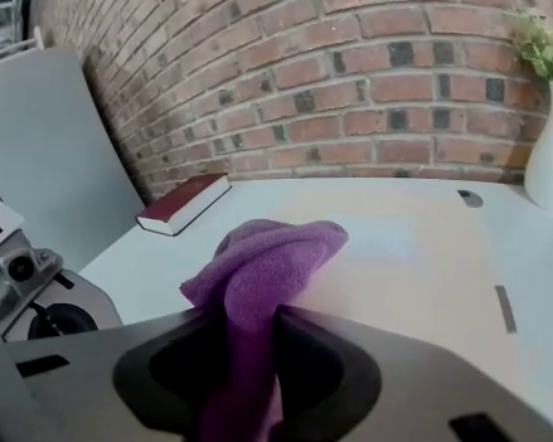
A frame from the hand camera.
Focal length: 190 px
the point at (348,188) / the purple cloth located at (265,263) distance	32.7 centimetres
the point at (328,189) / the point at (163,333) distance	38.1 centimetres
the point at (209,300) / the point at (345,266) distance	18.5 centimetres
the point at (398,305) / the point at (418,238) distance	10.9 centimetres
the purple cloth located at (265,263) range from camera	10.4 centimetres
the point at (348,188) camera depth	37.9 centimetres
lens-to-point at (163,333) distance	6.2 centimetres
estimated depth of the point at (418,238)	23.8 centimetres
